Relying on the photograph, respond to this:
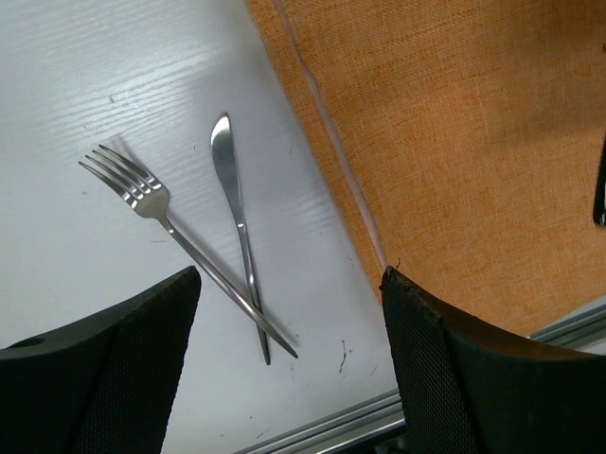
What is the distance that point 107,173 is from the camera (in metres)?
0.242

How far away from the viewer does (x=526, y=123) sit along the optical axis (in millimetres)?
268

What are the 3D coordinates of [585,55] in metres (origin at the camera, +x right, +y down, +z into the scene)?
(0.195, -0.121, 0.255)

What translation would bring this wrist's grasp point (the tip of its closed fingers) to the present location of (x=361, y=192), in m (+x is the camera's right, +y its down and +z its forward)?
(0.046, -0.043, 0.109)

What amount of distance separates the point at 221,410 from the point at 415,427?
293 millimetres

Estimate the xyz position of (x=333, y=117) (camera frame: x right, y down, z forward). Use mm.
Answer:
(19, -71, 234)

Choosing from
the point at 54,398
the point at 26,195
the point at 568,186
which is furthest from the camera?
the point at 568,186

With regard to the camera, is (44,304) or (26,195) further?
(44,304)

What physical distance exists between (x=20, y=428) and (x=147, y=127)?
0.207 meters

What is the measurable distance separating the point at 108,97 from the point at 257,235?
0.430 ft

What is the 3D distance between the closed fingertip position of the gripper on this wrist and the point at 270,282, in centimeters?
15.3

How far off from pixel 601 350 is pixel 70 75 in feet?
1.764

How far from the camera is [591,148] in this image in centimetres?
28.7

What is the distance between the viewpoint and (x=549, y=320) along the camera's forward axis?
0.343 metres

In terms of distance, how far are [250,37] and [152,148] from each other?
0.093m

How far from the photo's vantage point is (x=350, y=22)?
0.707 ft

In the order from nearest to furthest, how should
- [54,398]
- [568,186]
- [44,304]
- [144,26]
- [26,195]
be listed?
1. [54,398]
2. [144,26]
3. [26,195]
4. [44,304]
5. [568,186]

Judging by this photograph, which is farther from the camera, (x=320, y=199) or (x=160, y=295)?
(x=320, y=199)

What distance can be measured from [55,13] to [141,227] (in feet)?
0.438

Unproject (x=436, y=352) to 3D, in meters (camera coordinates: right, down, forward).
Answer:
(0.032, 0.029, 0.088)

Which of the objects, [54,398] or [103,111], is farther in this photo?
[103,111]

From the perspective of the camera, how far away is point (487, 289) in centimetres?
32.3

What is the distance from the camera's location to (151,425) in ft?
0.343

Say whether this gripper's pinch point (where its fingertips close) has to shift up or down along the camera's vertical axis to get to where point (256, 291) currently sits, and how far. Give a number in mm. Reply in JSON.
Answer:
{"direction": "down", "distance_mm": 33}

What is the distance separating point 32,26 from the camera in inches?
7.98

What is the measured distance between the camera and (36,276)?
0.265 m

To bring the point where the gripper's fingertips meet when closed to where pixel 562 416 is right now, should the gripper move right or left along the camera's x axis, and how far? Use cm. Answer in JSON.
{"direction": "right", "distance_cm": 4.1}
